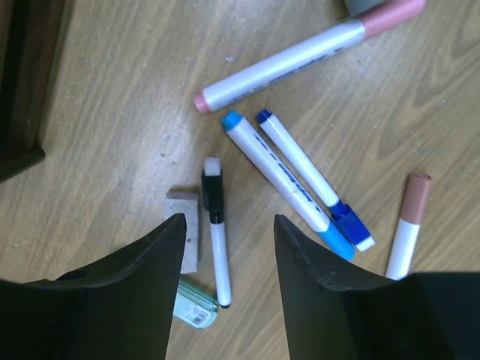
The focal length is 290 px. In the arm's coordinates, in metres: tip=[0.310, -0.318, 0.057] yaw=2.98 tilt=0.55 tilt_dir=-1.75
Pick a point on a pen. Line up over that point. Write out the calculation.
Pen: at (212, 184)
Spot straight below the gripper: (231, 192)
Error right in the picture ≈ -0.010 m
Error up in the picture ≈ 0.012 m
Picture right, in the arm's axes = (cos(yaw), sin(yaw)) = (cos(2.98), sin(2.98)) = (-0.987, 0.161)
Picture up, in the arm's axes = (-sin(yaw), cos(yaw)) = (-0.161, -0.987)
Move = error right × picture right + error up × picture up = -0.010 × (-0.987, 0.161) + 0.012 × (-0.161, -0.987) = (0.008, -0.013) m
New position = tip + move = (0.310, -0.318) + (0.008, -0.013) = (0.318, -0.331) m
Length of the move = √(0.008² + (-0.013)²) = 0.015 m
Lined up before the move (within 0.02 m)? 0.015 < 0.02, so yes
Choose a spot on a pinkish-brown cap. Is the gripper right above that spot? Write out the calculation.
Pinkish-brown cap: at (418, 183)
Spot straight below the gripper: (231, 192)
Error right in the picture ≈ 0.114 m
Error up in the picture ≈ 0.008 m
Picture right, in the arm's axes = (cos(yaw), sin(yaw)) = (cos(2.98), sin(2.98)) = (-0.987, 0.161)
Picture up, in the arm's axes = (-sin(yaw), cos(yaw)) = (-0.161, -0.987)
Move = error right × picture right + error up × picture up = 0.114 × (-0.987, 0.161) + 0.008 × (-0.161, -0.987) = (-0.114, 0.010) m
New position = tip + move = (0.310, -0.318) + (-0.114, 0.010) = (0.196, -0.308) m
Length of the move = √((-0.114)² + 0.010²) = 0.114 m
Lined up (within 0.02 m)? 0.114 ≥ 0.02, so no
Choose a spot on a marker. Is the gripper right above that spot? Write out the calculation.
Marker: at (241, 131)
Spot straight below the gripper: (231, 192)
Error right in the picture ≈ 0.007 m
Error up in the picture ≈ 0.041 m
Picture right, in the arm's axes = (cos(yaw), sin(yaw)) = (cos(2.98), sin(2.98)) = (-0.987, 0.161)
Picture up, in the arm's axes = (-sin(yaw), cos(yaw)) = (-0.161, -0.987)
Move = error right × picture right + error up × picture up = 0.007 × (-0.987, 0.161) + 0.041 × (-0.161, -0.987) = (-0.014, -0.039) m
New position = tip + move = (0.310, -0.318) + (-0.014, -0.039) = (0.296, -0.357) m
Length of the move = √((-0.014)² + (-0.039)²) = 0.041 m
Lined up (within 0.02 m)? 0.041 ≥ 0.02, so no
